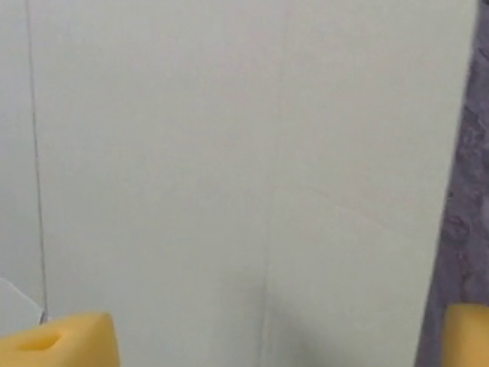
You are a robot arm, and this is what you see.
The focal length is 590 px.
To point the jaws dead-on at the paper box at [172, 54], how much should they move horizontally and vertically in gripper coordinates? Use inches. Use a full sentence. To line the gripper up with the paper box at [172, 54] in its own frame, it should move 0.8 inches to the left and 1.2 inches up.
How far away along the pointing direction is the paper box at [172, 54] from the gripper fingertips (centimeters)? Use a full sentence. Moving straight along its axis, the tool tip reaches the level of the paper box at [172, 54] after 4.5 centimeters.
